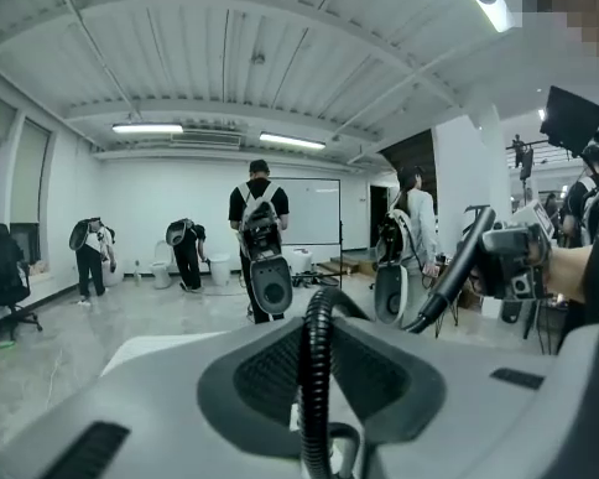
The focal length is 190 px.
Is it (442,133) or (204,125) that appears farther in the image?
(204,125)

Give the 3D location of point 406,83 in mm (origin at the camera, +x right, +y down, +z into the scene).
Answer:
(1234, -1846, 1565)

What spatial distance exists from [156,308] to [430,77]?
13.879 feet

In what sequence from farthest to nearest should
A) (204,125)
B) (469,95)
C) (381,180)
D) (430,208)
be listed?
1. (381,180)
2. (204,125)
3. (469,95)
4. (430,208)

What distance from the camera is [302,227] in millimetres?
2341

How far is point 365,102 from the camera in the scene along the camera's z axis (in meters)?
2.087

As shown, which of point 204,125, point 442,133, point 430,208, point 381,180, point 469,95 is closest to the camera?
point 430,208

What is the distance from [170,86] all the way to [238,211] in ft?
6.371

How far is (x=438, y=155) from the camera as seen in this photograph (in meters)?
2.126

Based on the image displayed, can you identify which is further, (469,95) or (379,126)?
(379,126)

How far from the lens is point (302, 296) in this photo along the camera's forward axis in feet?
8.734

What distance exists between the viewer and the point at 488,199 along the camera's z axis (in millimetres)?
1743

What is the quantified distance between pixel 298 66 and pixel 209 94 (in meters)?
1.239

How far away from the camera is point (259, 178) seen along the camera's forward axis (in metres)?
1.510

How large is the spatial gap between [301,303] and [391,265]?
1.530 metres

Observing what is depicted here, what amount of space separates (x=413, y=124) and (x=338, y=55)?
161.7 cm

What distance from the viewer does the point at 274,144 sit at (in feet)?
11.928

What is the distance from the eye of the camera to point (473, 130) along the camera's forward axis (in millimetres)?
1624

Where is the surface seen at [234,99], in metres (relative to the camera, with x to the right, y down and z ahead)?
(-0.924, -1.878, 2.105)

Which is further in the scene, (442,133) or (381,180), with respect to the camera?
(381,180)

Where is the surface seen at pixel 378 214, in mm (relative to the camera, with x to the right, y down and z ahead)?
(2063, -642, 4604)

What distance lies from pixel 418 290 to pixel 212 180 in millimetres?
3822

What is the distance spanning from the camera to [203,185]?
3.449m
